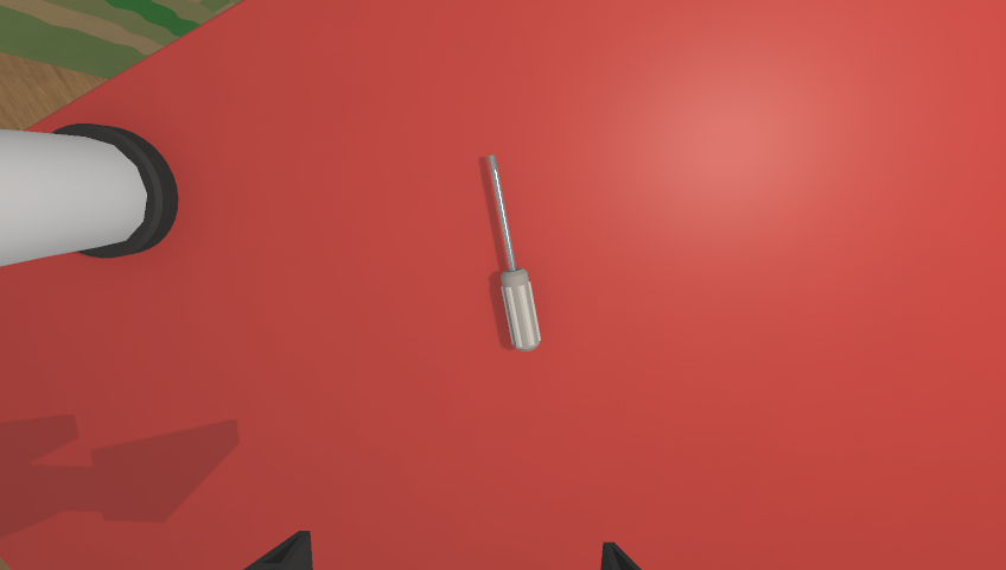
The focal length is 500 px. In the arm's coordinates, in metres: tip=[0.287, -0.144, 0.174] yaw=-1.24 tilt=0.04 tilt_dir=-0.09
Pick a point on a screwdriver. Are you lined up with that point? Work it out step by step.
Screwdriver: pixel (515, 284)
Going straight down, the gripper lands at: (483, 315)
Error right in the image ≈ 0.022 m
Error up in the image ≈ 0.028 m
Image right, in the arm's axes = (cos(yaw), sin(yaw)) = (cos(-1.24), sin(-1.24)) = (0.325, -0.946)
Image up, in the arm's axes = (-sin(yaw), cos(yaw)) = (0.946, 0.325)
Move = error right · image right + error up · image up = 0.022 · (0.325, -0.946) + 0.028 · (0.946, 0.325) = (0.034, -0.012) m
New position = tip + move = (0.287, -0.144) + (0.034, -0.012) = (0.321, -0.156) m
Length of the move = √(0.034² + (-0.012)²) = 0.036 m
Lined up (within 0.02 m)? 0.036 ≥ 0.02, so no
